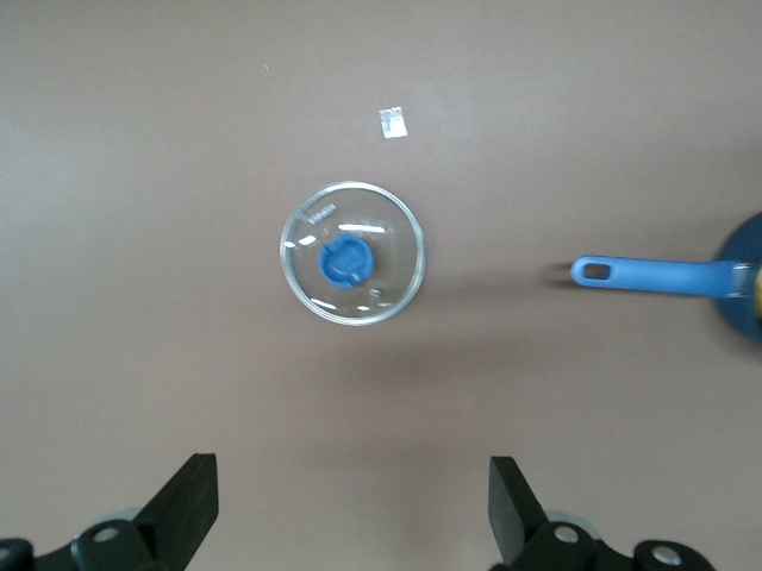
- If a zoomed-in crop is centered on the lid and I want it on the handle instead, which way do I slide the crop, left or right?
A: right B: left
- A
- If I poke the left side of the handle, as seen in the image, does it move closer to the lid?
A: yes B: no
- B
